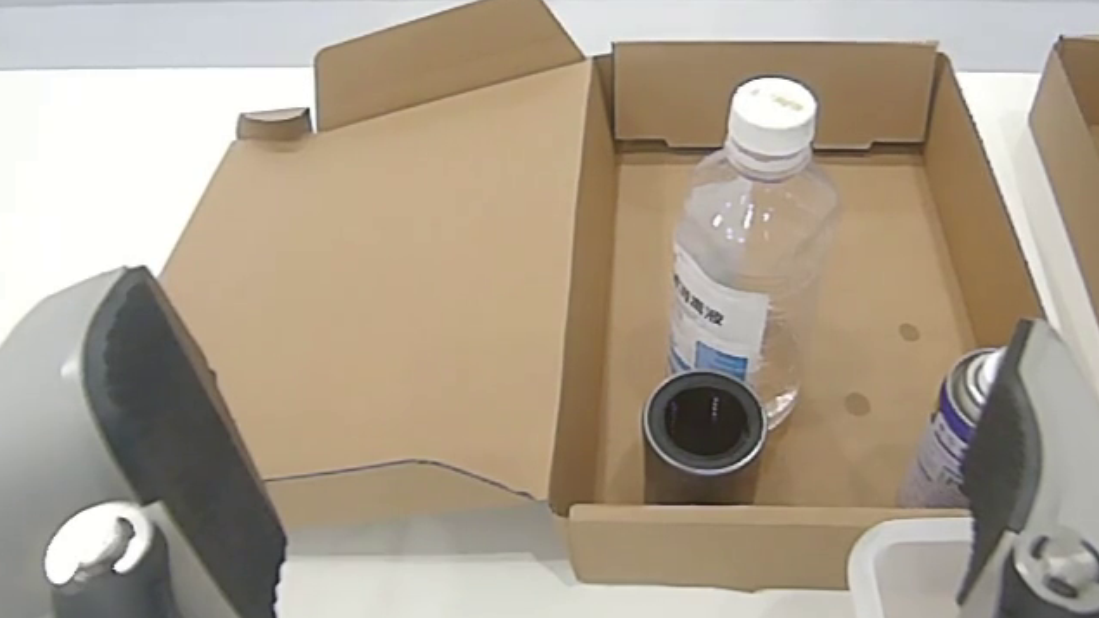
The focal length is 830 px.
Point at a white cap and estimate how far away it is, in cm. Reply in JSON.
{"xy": [772, 113], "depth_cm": 28.8}
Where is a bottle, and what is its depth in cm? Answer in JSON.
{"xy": [757, 222], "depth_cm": 31.1}
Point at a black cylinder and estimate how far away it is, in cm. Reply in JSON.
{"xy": [703, 431], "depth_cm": 35.1}
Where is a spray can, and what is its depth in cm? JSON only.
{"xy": [933, 482], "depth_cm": 34.1}
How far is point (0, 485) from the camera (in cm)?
8.7
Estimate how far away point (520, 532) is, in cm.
38.6
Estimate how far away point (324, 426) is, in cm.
38.0
